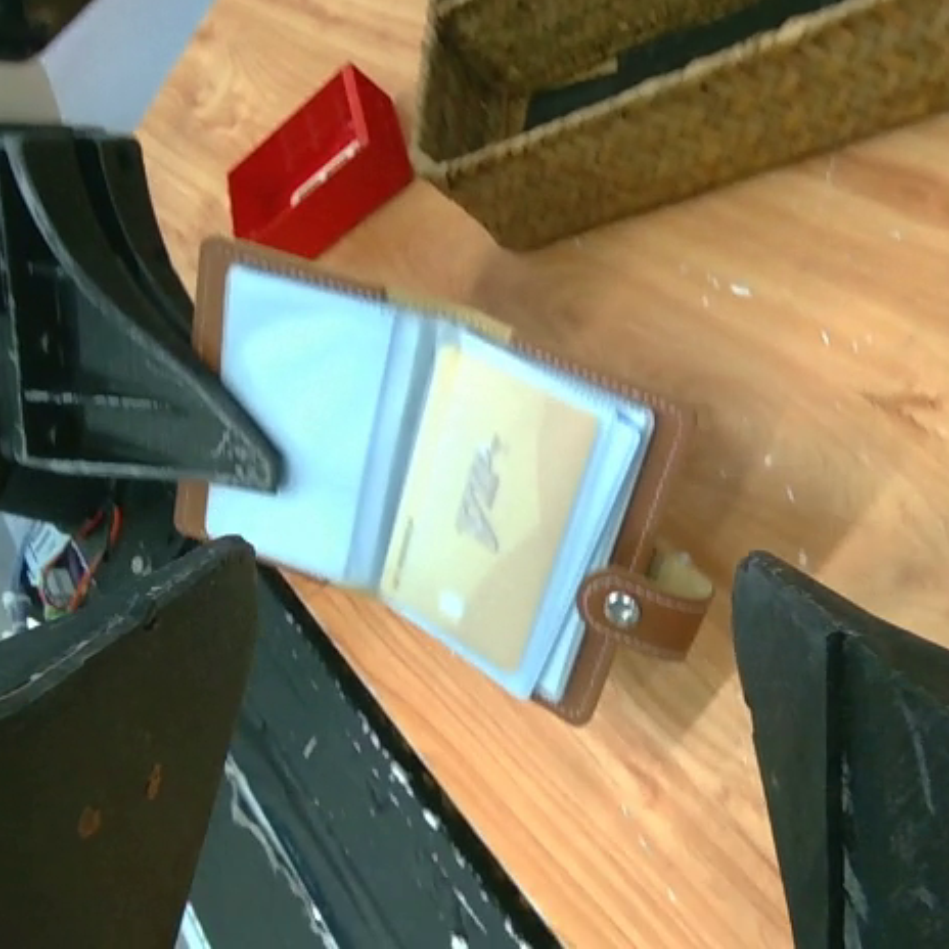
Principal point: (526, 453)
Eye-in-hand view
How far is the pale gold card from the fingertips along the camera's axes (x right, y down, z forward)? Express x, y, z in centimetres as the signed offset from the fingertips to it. (-0.1, -2.2, 9.6)
